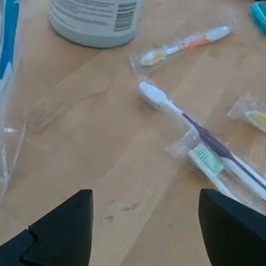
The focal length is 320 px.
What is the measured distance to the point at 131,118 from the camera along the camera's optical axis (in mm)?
297

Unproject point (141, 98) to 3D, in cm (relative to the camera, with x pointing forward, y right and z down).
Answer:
(32.0, 0.8, -3.4)

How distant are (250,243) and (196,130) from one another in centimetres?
21.7

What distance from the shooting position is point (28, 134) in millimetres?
258

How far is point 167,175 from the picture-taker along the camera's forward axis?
261 millimetres

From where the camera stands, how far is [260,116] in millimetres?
332

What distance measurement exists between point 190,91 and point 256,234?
11.10 inches

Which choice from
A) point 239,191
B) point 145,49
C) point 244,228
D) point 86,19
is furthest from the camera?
point 145,49

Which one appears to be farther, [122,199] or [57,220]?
[122,199]

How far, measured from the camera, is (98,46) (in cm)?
35.8

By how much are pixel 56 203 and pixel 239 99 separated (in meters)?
0.23

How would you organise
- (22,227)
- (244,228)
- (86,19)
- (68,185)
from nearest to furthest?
1. (244,228)
2. (22,227)
3. (68,185)
4. (86,19)

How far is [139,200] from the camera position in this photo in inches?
9.38

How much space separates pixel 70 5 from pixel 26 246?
307mm

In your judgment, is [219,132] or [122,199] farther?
[219,132]

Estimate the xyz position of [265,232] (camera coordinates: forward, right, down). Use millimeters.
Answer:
(74, 30, 23)

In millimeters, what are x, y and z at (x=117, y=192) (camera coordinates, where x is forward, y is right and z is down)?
(239, -12, 45)

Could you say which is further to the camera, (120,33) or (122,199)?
(120,33)

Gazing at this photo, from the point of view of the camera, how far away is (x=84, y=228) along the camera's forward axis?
0.283 ft

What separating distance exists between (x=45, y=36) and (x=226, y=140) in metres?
0.23

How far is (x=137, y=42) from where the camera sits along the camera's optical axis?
1.274 feet

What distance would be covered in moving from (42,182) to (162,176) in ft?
0.31

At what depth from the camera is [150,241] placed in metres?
0.22
